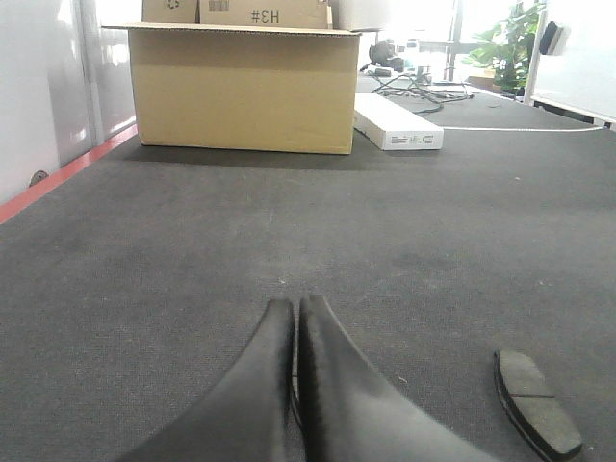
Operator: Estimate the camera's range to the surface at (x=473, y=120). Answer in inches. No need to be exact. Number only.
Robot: 57
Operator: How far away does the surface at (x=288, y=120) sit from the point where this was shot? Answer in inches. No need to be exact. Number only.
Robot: 39
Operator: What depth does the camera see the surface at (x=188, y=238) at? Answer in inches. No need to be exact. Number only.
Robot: 23
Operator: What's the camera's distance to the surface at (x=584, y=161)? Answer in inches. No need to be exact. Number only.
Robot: 40
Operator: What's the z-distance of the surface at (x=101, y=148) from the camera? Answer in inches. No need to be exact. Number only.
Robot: 39
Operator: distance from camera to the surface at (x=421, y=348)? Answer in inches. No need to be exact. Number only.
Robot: 16
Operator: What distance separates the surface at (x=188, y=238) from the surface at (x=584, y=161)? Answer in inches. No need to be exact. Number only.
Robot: 34
